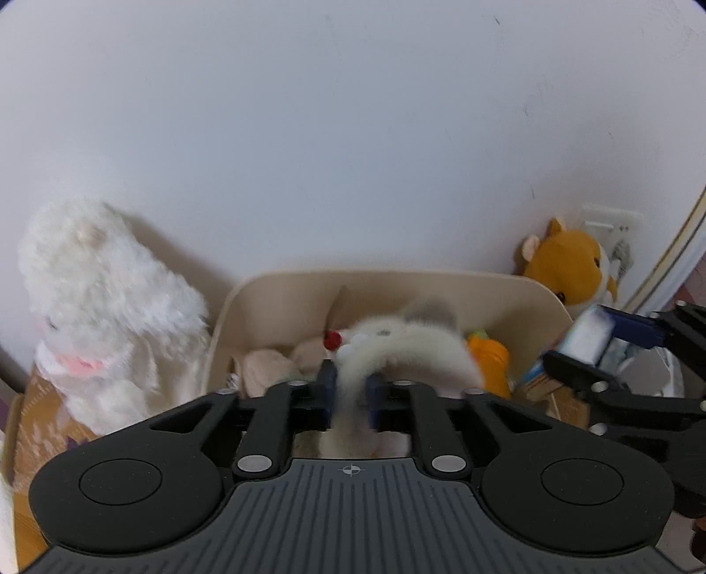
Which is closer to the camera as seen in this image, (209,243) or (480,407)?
(480,407)

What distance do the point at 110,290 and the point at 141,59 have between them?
0.16 metres

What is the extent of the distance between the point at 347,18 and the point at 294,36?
4.0 cm

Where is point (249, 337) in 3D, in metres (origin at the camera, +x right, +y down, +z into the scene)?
(-0.101, 0.045, 0.314)

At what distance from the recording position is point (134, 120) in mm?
167

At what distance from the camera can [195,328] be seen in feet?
0.65

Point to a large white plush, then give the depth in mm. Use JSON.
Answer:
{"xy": [102, 309], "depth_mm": 168}

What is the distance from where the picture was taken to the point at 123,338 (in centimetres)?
17.9

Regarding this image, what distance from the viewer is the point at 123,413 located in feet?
0.64

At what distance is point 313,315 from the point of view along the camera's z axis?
0.33m

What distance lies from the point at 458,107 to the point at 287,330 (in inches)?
10.46

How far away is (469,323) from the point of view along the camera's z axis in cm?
35.2

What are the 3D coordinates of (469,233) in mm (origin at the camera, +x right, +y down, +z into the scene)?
(126, -62, 331)

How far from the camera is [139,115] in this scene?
0.17 meters

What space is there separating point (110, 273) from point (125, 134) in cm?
9.9

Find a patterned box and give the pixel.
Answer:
[40,398]

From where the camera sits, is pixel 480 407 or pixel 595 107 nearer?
pixel 480 407

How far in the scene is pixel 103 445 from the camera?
0.176 feet

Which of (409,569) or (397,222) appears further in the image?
(397,222)

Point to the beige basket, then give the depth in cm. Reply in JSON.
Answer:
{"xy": [397, 283], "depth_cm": 31.0}

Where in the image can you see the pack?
(587,331)
